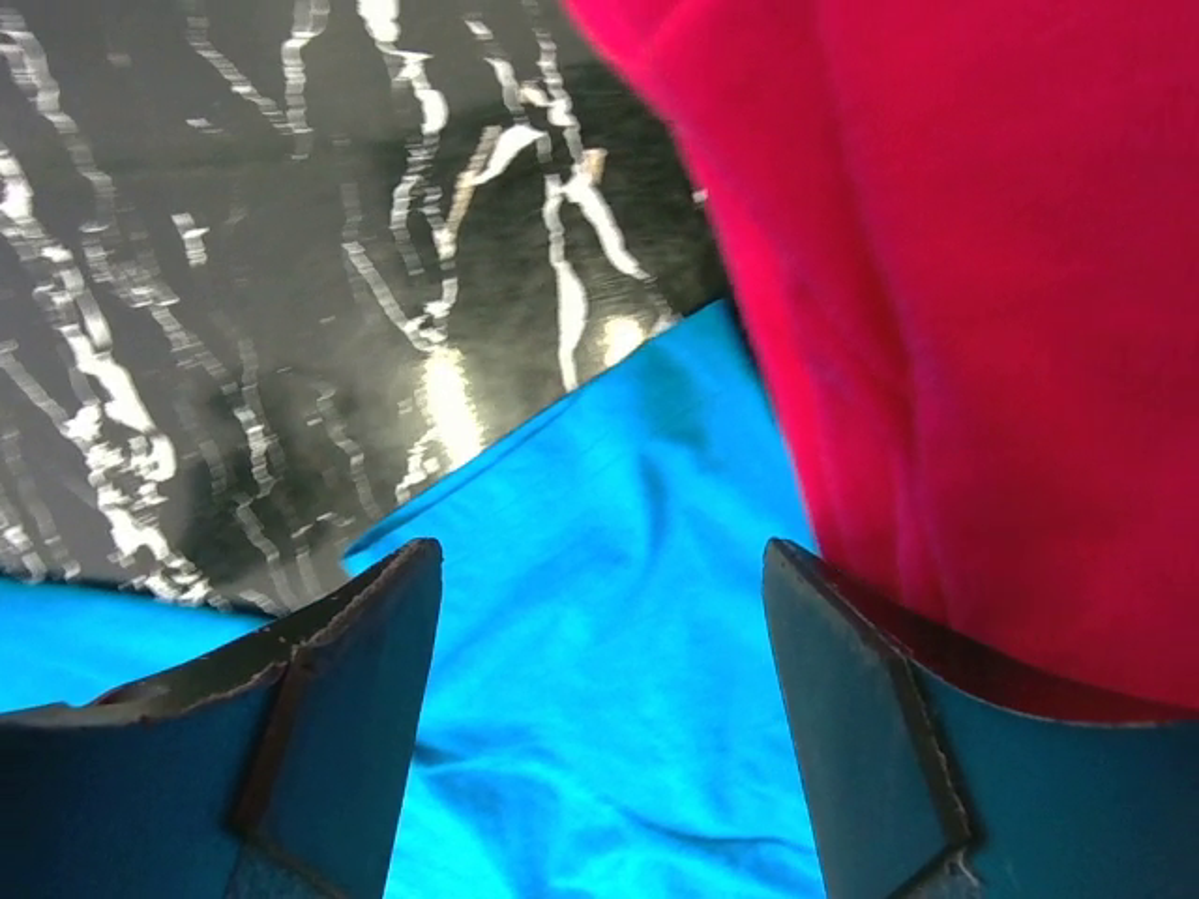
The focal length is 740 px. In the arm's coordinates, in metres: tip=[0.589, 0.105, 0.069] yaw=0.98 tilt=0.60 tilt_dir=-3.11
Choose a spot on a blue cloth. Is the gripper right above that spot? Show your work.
Blue cloth: pixel (606, 744)
Spot straight below the gripper: (672, 463)
Gap right in the image ≈ -0.022 m
Gap up in the image ≈ -0.106 m
Image right, in the arm's axes = (cos(yaw), sin(yaw)) = (cos(0.98), sin(0.98)) = (0.557, 0.830)
Image up, in the arm's axes = (-sin(yaw), cos(yaw)) = (-0.830, 0.557)
Move = gap right × image right + gap up × image up = -0.022 × (0.557, 0.830) + (-0.106) × (-0.830, 0.557) = (0.076, -0.077) m
Target = tip + move = (0.589, 0.105) + (0.076, -0.077) = (0.665, 0.028) m
Distance to move = √(0.076² + (-0.077)²) = 0.108 m
Lined up (within 0.02 m)? 0.108 ≥ 0.02, so no
